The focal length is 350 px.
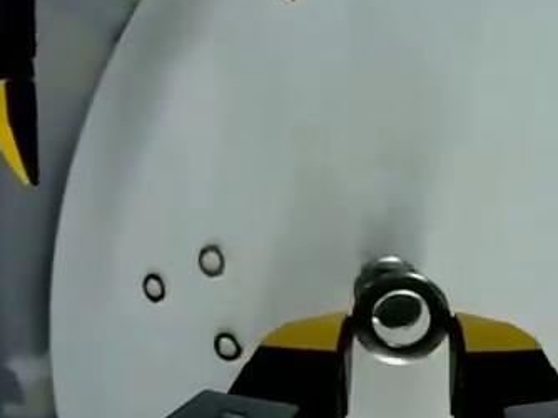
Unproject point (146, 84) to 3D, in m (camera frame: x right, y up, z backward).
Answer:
(-0.103, 0.085, -0.240)

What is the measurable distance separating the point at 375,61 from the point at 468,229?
11.9 centimetres

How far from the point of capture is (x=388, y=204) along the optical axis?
0.630ft

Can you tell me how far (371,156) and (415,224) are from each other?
4.7 cm

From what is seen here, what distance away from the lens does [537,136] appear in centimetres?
17.3

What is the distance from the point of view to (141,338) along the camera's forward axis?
0.223 metres

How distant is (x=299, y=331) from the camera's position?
0.313 ft

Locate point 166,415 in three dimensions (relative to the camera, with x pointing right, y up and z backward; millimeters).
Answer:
(-92, -146, -216)

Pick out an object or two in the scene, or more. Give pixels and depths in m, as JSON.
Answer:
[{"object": "big washer", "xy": [400, 313], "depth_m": 0.125}]

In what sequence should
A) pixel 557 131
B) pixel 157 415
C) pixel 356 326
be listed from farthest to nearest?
pixel 157 415, pixel 557 131, pixel 356 326

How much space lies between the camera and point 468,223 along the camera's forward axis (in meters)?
0.180

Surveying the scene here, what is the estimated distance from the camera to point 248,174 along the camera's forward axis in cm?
21.3

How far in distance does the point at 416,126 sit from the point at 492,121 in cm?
4.9

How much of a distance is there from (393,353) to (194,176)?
156mm

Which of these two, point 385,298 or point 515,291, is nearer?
point 385,298

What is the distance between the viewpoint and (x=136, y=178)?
23.3 centimetres

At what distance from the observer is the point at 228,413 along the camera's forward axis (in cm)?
6.2

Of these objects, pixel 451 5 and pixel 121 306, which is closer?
pixel 451 5
